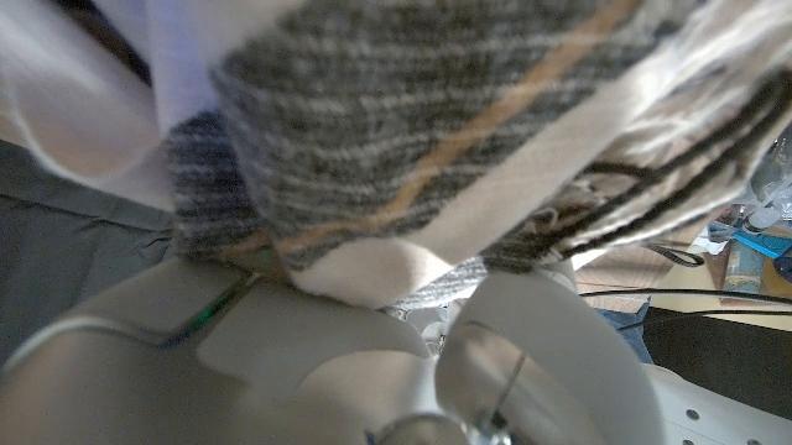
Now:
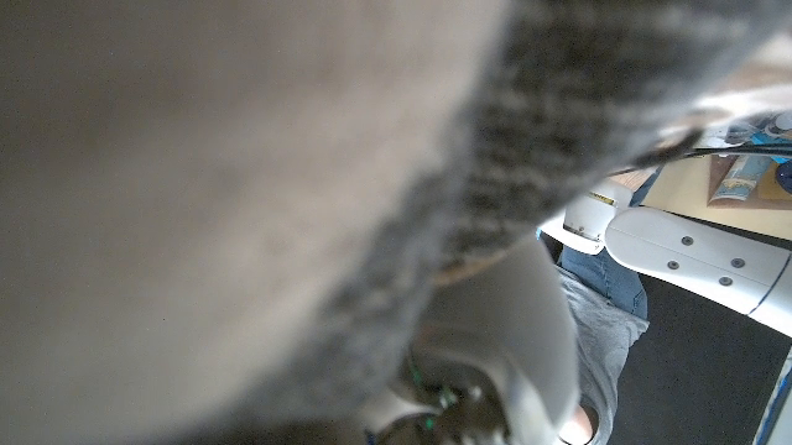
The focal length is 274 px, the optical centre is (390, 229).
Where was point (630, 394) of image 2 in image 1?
out of view
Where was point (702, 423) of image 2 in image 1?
out of view
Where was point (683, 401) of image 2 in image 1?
out of view
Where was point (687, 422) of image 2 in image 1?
out of view
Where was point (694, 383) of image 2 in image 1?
out of view
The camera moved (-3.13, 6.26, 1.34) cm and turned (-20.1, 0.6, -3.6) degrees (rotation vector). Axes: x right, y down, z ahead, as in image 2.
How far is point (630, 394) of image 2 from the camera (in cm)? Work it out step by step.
Same point in image 1: out of view, so can't triangulate
Estimated depth ≈ 142.8 cm
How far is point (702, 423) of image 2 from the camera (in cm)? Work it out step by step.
Same point in image 1: out of view, so can't triangulate
Estimated depth ≈ 129.8 cm
